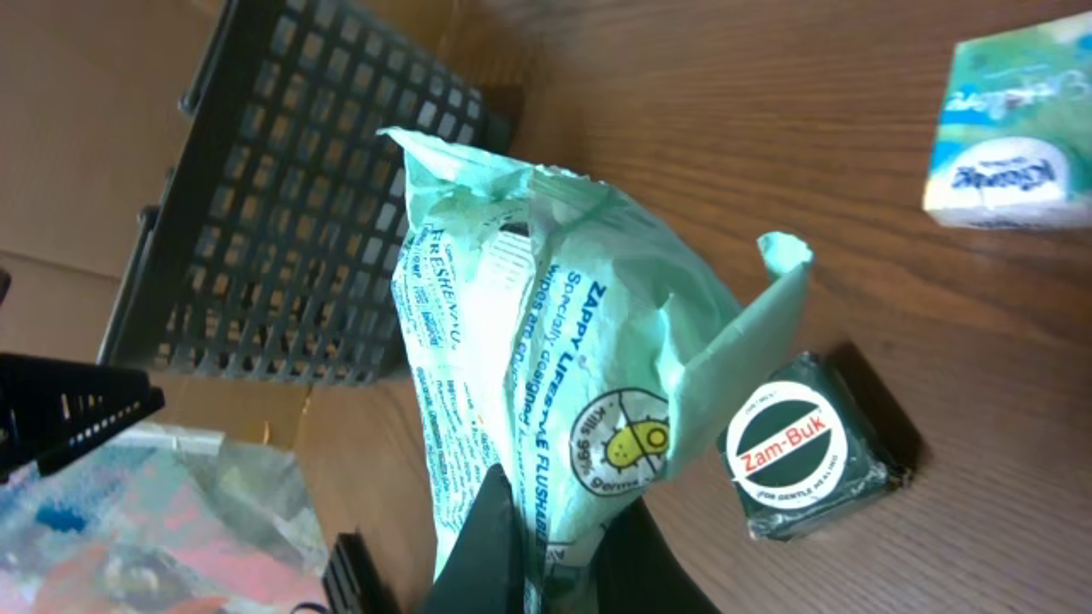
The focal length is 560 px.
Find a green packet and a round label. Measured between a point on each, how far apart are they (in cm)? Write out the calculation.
Green packet: at (809, 463), depth ≈ 23.3 cm
Round label: at (787, 432), depth ≈ 24.5 cm
Difference across the image ≈ 1.1 cm
Depth difference = 24.5 − 23.3 = 1.2 cm
Total distance = √(difference across the image² + depth difference²) = √(1.1² + 1.2²) = 1.6 cm
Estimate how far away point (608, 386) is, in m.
0.06
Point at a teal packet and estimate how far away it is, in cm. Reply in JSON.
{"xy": [589, 352], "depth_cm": 6.4}
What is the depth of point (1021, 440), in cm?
19.9
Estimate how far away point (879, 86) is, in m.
0.28
